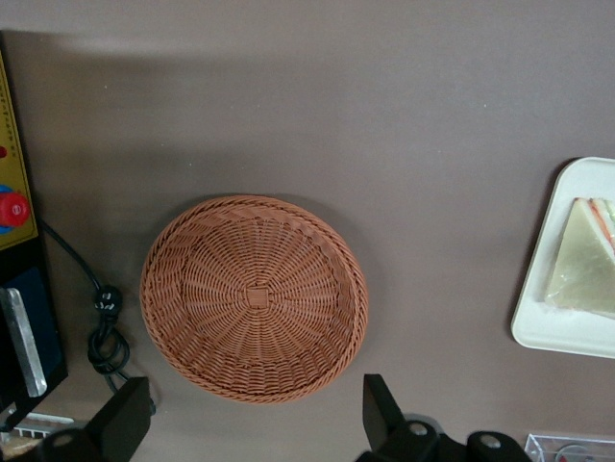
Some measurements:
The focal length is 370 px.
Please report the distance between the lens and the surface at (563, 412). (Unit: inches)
22
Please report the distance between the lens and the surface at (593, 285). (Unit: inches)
19
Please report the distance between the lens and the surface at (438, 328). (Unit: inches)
21
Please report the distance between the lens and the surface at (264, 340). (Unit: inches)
21
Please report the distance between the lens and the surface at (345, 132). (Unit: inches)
18
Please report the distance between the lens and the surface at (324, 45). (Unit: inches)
17
